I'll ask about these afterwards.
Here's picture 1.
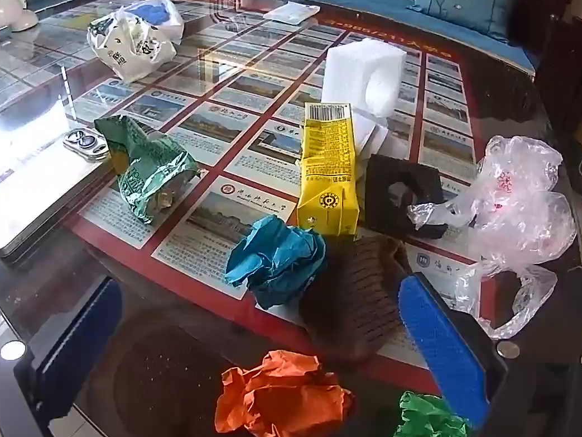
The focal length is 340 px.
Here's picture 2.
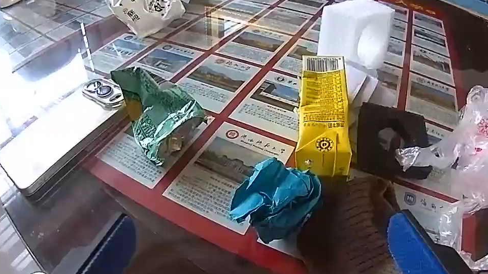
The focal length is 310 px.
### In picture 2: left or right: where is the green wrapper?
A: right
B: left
B

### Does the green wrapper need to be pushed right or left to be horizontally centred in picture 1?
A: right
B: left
A

